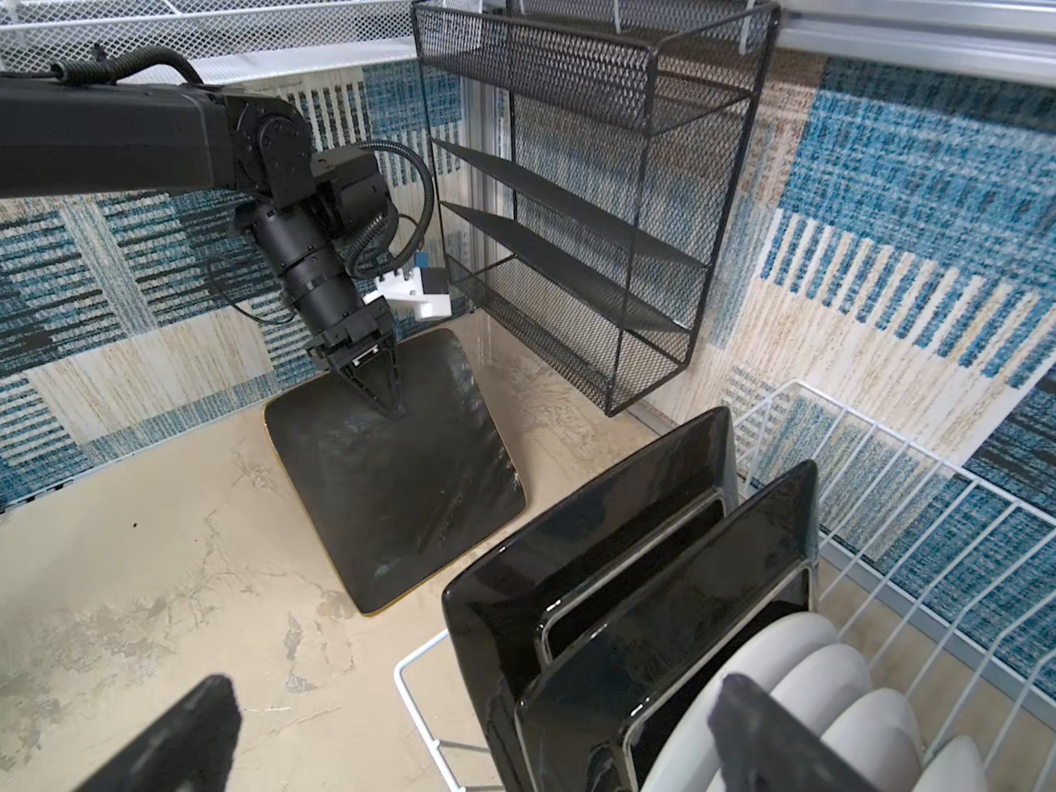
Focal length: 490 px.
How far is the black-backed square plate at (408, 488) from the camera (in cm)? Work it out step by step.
Real size ≈ 20.1 cm
Edge pixels: (307, 512), (493, 423)
Size in the image = √((493 − 307)² + (512 − 423)²) = 206 px
Distance from the camera = focal length × real size ÷ size in the image = 490 × 20.1 ÷ 206 = 47.8 cm
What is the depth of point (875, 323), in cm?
41.3
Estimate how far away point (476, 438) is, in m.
0.512
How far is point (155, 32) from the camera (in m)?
0.454
